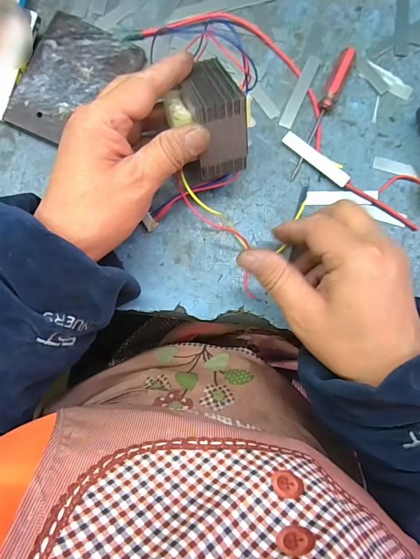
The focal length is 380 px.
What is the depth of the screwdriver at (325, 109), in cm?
32.8
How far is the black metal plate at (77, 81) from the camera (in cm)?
31.8
